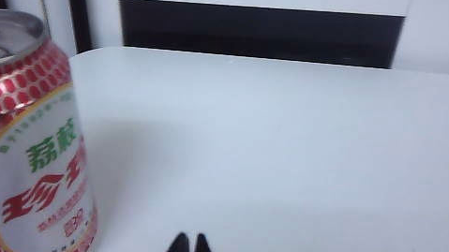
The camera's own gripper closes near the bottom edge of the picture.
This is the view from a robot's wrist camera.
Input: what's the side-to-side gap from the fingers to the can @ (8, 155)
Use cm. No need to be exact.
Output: Left: 7 centimetres
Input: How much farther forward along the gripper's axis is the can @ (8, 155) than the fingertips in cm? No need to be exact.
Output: 5 centimetres
